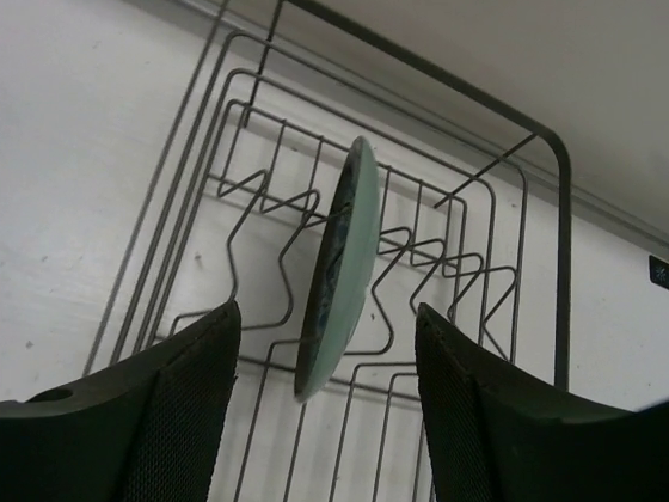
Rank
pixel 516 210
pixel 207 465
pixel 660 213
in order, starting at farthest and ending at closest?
pixel 660 213, pixel 516 210, pixel 207 465

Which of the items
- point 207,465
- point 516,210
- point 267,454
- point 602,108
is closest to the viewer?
point 207,465

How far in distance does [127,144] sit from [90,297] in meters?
0.106

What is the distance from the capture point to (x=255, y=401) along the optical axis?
12.16 inches

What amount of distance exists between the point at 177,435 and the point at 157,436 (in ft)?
0.034

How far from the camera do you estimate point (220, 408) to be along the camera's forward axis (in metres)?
0.125

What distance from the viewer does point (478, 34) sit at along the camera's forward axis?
1.158ft

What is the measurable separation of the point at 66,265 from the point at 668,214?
59.3cm

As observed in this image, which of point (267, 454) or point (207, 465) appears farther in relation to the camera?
point (267, 454)

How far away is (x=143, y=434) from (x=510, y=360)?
0.370 m

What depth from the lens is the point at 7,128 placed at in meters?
0.292

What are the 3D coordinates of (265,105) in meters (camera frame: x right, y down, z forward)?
(-0.054, -0.115, 0.373)

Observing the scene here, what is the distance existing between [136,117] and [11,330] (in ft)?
0.516

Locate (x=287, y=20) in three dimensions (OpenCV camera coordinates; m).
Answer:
(-0.037, -0.183, 0.375)

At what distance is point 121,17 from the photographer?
34.2 cm

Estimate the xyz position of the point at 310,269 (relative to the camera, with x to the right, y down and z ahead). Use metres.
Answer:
(-0.018, 0.014, 0.352)

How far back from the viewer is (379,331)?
1.185 ft

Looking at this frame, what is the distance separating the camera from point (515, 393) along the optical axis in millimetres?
77

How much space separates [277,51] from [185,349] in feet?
1.074

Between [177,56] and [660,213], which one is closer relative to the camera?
[177,56]

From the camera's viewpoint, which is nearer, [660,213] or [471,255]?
[471,255]

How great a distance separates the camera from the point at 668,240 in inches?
21.78

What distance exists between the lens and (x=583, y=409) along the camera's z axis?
6.7 cm
